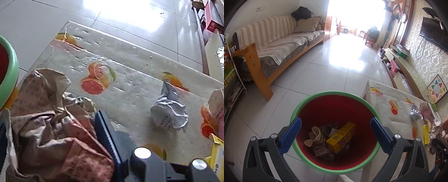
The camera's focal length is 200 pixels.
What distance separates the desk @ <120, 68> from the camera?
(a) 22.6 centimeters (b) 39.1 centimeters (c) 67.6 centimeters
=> b
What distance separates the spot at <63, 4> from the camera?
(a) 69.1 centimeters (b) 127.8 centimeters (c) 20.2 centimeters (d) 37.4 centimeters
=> b
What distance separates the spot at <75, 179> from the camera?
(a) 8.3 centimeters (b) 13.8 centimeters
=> a
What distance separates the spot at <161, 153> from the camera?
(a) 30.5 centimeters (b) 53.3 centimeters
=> a
